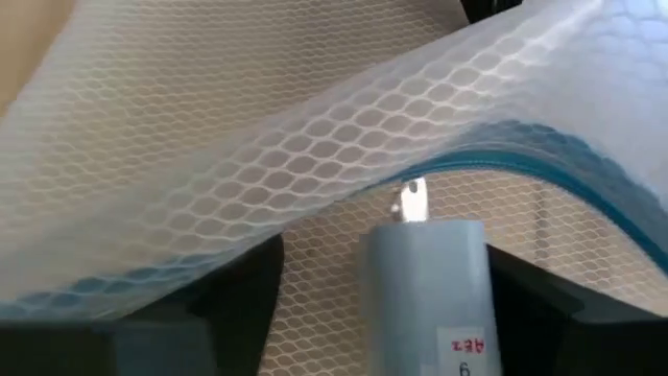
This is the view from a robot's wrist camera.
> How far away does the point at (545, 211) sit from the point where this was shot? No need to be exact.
5 inches
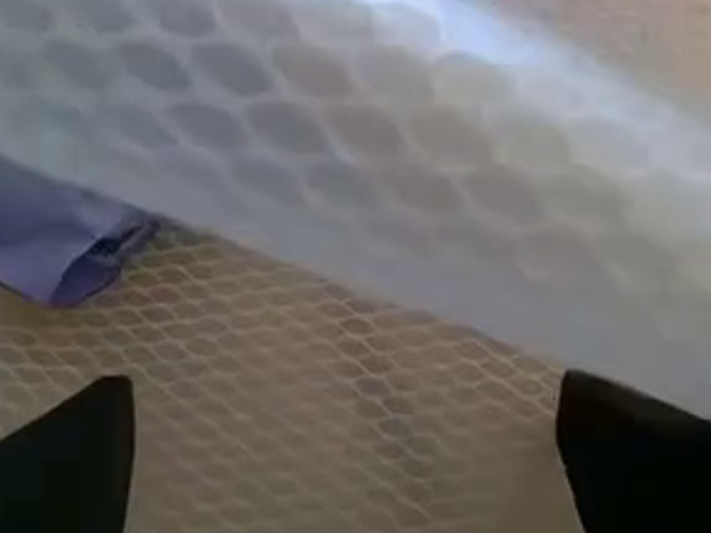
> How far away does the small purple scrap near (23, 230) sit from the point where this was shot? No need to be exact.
6 inches
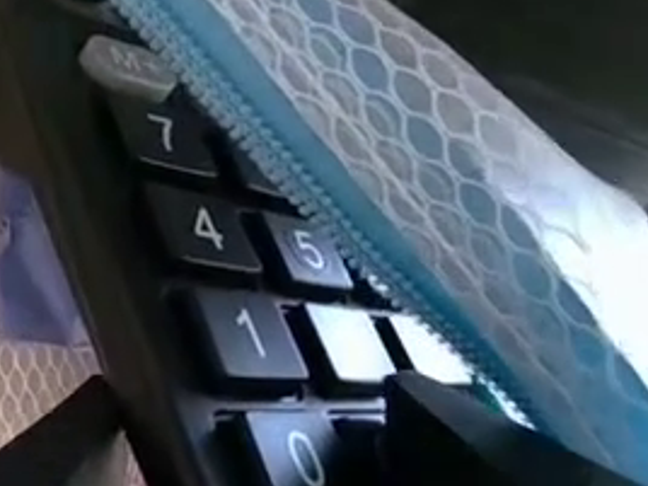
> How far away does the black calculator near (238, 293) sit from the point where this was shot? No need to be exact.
4 inches
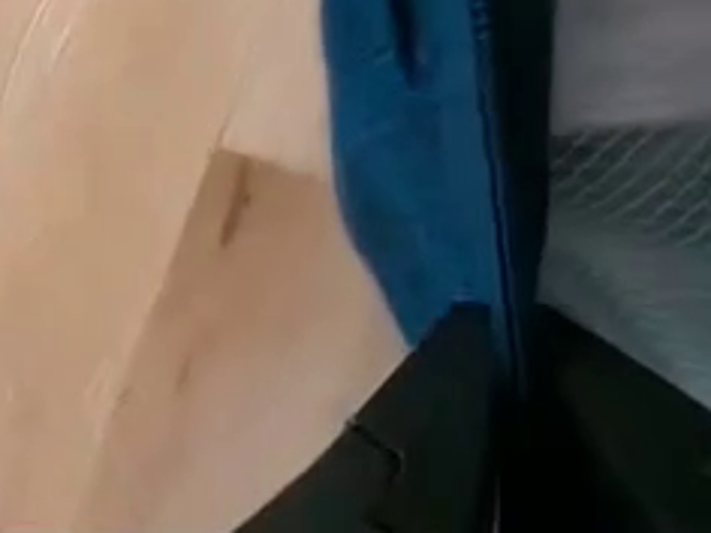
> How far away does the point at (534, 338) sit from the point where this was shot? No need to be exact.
4 inches
